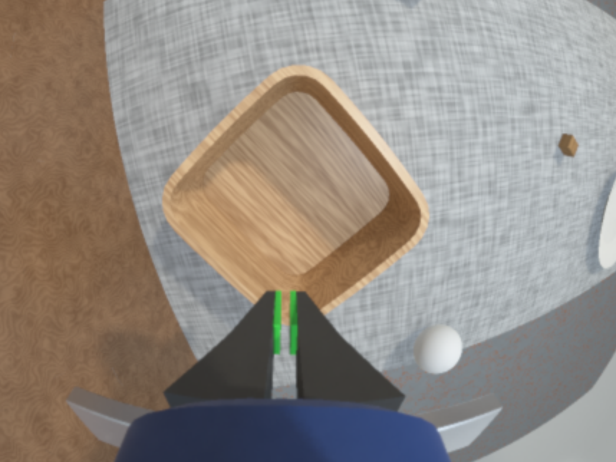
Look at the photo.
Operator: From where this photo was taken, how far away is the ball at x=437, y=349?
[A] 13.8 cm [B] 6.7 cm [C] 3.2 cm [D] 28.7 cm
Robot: D
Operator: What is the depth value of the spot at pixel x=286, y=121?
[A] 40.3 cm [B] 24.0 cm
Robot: B
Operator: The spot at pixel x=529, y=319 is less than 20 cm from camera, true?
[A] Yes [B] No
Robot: B
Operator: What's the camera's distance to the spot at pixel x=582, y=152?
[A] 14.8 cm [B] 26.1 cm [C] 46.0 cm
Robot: B
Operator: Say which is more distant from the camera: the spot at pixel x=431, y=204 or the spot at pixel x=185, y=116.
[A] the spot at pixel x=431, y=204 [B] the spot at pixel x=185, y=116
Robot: A
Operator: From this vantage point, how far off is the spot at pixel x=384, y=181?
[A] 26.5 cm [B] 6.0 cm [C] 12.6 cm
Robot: A
